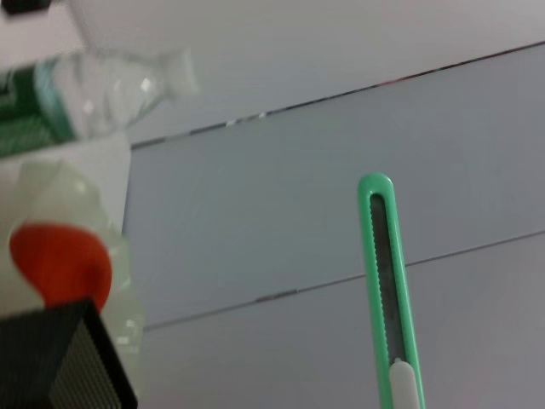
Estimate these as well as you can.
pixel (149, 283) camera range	0.621 m
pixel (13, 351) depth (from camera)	0.219 m
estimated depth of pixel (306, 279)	0.582 m
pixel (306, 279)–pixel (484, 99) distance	0.435 m
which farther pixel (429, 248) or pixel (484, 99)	Pixel (484, 99)
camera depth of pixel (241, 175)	0.761 m
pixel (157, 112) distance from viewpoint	0.857 m
